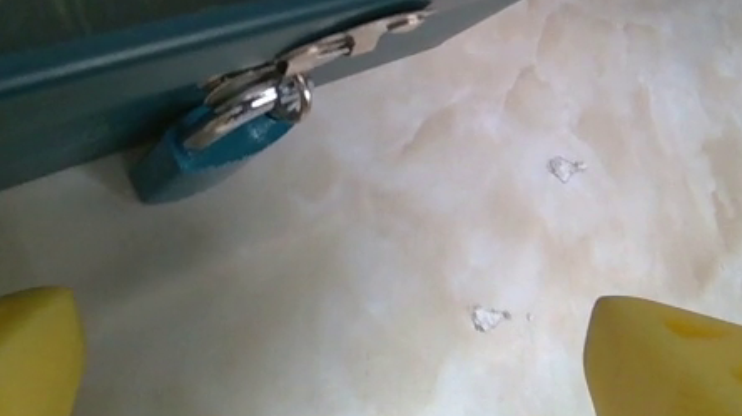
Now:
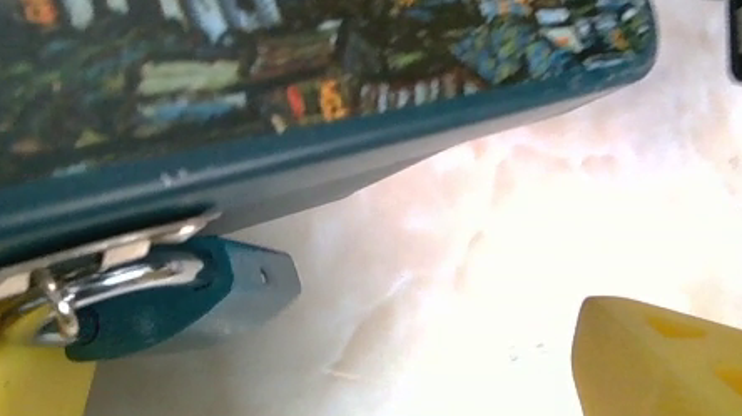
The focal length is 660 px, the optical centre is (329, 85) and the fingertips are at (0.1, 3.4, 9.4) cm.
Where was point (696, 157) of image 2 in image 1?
[731, 40]
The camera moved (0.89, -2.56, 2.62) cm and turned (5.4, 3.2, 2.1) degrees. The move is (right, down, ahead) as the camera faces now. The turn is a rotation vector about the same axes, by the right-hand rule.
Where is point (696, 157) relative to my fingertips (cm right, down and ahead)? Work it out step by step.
In image 1: (731, 40)
Lens distortion: small
Without the rotation = (731, 40) rotated by (-5.4, -3.2, -2.1) degrees = (680, 89)
Disparity in y = 89 - 157 = -68 px
Pixels from centre = 89 - 85 = 4 px
Depth = (focal length * move down - pixels from centre * move ahead) / disparity = (660 * (-2.56) - 4 * 2.62) / (-68) = (-1689.6 - 10.48) / (-68) = -1700.08 / (-68) = 25.0 cm
Right of the camera = (x - centre x) * depth / focal length = (696 - 329) * 25.0 / 660 = 13.9 cm
Down from the camera = (y - centre y) * depth / focal length = (157 - 85) * 25.0 / 660 = 2.7 cm
Offset = (right, down, depth) - fingertips = (13.9, 2.7, 25.0) - (0.1, 3.4, 9.4) = (13.8, -0.7, 15.6) cm
Between the fingers? no
